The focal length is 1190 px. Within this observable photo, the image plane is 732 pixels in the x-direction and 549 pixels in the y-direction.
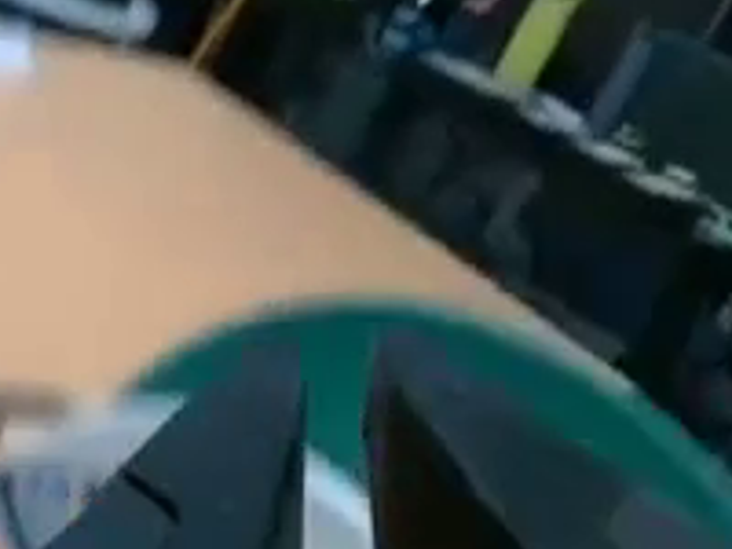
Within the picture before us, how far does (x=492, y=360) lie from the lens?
0.290 m

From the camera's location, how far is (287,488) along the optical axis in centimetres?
7.8

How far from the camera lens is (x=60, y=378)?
2.281ft

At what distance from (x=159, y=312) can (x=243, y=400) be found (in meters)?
0.776

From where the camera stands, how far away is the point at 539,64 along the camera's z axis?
95.84 inches

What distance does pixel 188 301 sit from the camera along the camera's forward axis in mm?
897

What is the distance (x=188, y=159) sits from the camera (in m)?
1.232

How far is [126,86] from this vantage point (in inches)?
54.63

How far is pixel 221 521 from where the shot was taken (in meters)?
0.069

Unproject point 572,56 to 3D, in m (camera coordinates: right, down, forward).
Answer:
(0.412, -0.449, 2.482)

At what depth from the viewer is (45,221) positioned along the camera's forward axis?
0.898 meters

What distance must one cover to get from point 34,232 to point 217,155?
0.449 m

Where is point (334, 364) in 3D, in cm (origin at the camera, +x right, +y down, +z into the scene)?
(-1.0, 2.3, 31.7)

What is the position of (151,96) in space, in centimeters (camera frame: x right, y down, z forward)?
(-26.2, -21.5, 140.8)

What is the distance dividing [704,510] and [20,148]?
0.869m
